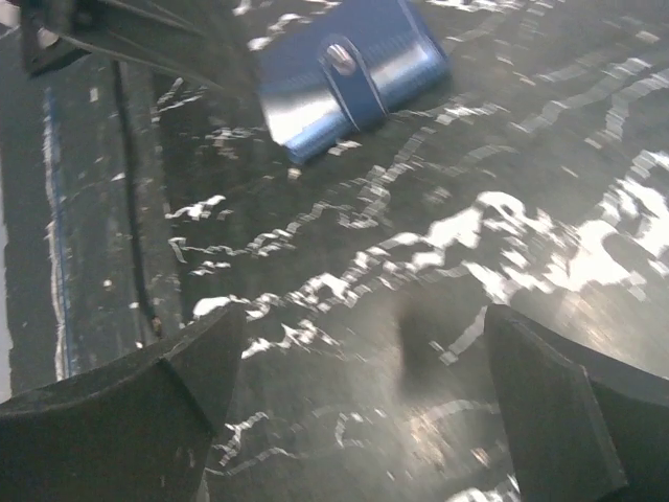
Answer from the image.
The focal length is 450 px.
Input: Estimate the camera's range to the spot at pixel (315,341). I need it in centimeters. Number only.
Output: 25.7
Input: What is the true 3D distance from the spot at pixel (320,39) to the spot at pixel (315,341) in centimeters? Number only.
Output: 16.8
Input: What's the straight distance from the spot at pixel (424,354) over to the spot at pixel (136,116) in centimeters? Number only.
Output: 26.7
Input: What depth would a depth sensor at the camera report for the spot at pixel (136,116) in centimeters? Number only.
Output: 34.2
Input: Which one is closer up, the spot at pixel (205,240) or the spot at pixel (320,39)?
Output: spot at pixel (320,39)
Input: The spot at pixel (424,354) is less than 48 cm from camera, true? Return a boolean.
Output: true
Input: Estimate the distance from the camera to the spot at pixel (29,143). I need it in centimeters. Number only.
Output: 38.0
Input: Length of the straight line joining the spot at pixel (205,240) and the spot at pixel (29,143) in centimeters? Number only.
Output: 19.7
